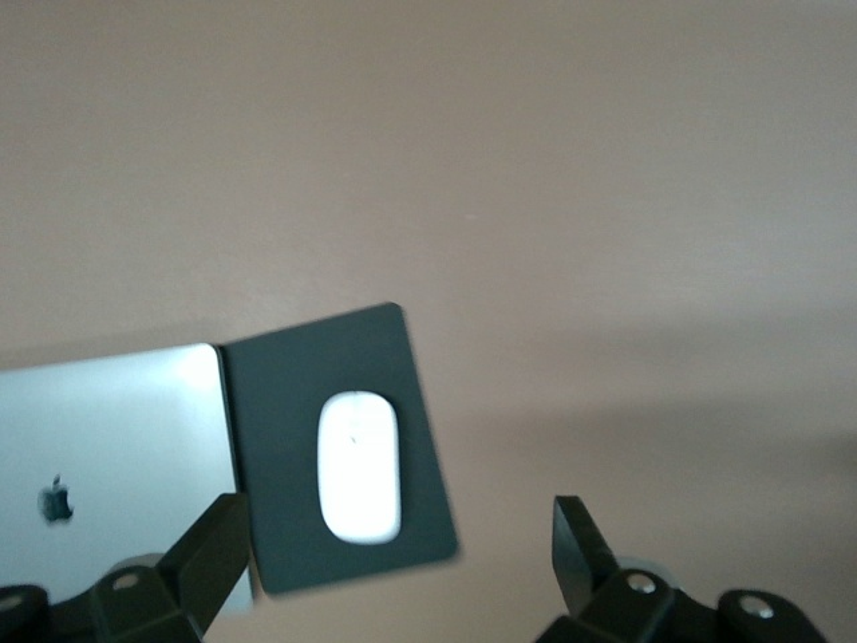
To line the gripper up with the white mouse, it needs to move 4.6cm left.
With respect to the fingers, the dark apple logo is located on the left.
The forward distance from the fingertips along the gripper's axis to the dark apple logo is 23.8cm.
